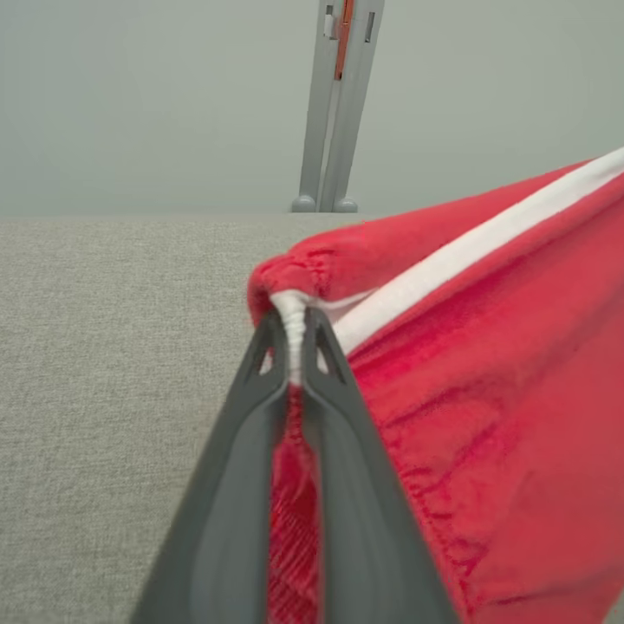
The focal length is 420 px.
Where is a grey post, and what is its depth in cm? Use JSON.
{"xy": [338, 105], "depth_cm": 60.6}
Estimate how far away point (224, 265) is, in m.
0.29
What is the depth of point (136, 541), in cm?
15.4
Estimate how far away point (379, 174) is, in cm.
67.9
